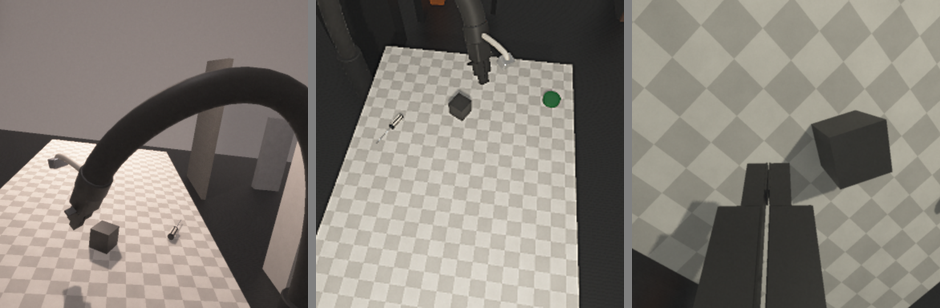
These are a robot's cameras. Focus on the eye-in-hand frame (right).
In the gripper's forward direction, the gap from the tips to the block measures 0.041m.
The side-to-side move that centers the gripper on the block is 0.074m to the right.
